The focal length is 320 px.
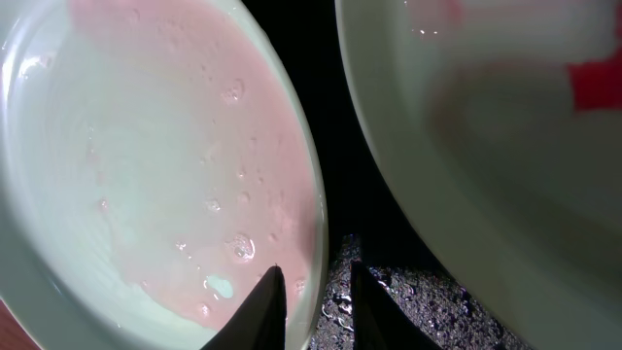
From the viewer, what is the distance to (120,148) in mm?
126

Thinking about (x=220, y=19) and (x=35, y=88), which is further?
(x=35, y=88)

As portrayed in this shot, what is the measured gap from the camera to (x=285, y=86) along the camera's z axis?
0.312 ft

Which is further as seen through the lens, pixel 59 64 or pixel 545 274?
pixel 59 64

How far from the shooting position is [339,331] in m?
0.11

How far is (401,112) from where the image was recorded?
0.08m

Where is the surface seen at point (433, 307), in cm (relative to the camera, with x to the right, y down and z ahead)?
(3.9, 4.1, 9.7)

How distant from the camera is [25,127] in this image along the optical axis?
148 mm

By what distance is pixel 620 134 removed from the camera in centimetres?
6.6

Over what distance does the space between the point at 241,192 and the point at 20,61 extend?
12.2 centimetres

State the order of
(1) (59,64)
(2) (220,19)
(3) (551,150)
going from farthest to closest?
(1) (59,64)
(2) (220,19)
(3) (551,150)

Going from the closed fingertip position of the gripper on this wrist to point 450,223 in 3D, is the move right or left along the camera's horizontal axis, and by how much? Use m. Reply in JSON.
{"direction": "right", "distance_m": 0.035}

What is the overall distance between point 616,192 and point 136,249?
16.1 cm

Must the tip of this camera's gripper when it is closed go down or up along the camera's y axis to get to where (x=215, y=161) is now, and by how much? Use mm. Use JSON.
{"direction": "up", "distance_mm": 39}

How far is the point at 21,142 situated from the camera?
152mm

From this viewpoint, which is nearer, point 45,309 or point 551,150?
point 551,150

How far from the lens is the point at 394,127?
0.08 meters

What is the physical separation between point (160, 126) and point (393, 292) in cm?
10.0

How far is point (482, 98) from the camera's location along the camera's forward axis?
0.07 meters

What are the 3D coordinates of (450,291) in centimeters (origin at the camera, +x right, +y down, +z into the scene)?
(4.3, 3.5, 9.4)

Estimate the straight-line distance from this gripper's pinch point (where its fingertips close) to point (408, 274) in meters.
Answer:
0.03

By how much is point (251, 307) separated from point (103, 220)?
10.8cm

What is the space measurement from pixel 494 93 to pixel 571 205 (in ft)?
0.10

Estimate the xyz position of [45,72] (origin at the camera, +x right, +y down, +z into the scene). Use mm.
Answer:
(-113, -44, 135)

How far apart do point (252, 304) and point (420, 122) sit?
0.06 meters

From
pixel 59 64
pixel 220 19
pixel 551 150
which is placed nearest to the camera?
pixel 551 150

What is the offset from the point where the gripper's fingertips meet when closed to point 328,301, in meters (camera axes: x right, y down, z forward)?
(0.007, 0.009, 0.013)
